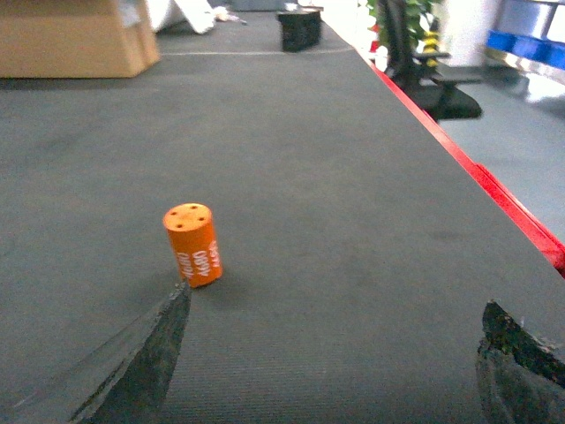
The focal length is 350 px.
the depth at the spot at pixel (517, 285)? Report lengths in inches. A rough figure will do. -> 15 in
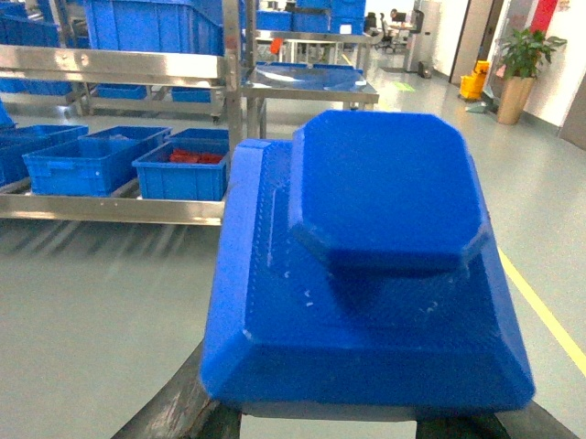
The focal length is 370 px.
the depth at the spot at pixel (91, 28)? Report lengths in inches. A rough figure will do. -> 46 in
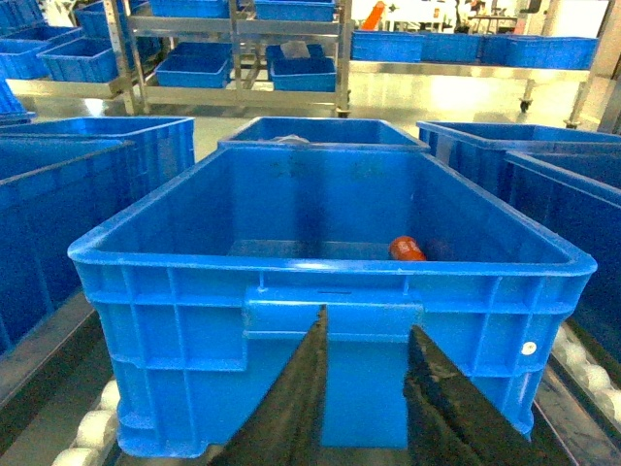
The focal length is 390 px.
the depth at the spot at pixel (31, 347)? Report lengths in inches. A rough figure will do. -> 15 in
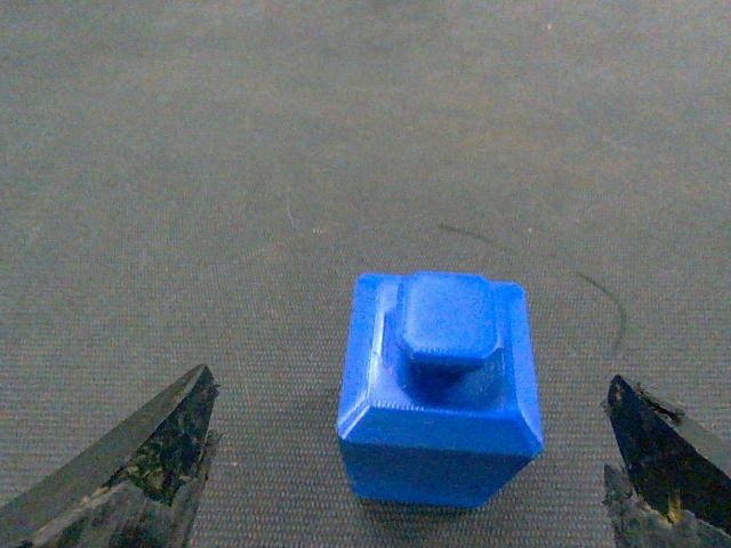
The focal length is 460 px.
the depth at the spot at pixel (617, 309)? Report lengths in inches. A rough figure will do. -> 8 in
